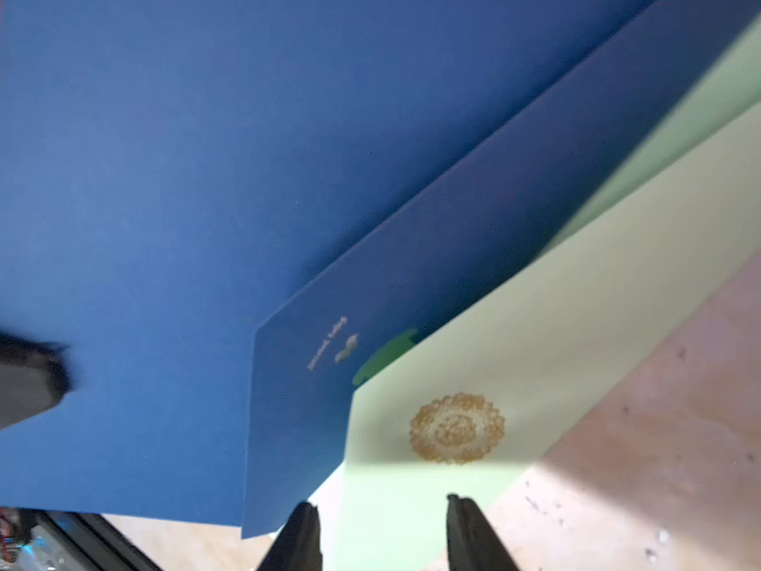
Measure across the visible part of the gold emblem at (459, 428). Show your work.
Physical size ≈ 2.7 cm
Endpoints: (411, 428), (504, 428)
Size in the image = 504 − 411 = 93 px
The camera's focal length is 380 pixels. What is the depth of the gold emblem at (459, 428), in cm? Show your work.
Distance from the camera = focal length × physical size ÷ size in the image = 380 × 2.7 ÷ 93 = 11.0 cm
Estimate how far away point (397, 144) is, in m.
0.085
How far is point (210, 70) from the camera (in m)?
0.071
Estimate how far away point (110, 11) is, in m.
0.064
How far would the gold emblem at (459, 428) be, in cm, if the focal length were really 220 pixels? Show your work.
Distance from the camera = focal length × physical size ÷ size in the image = 220 × 2.7 ÷ 93 = 6.4 cm
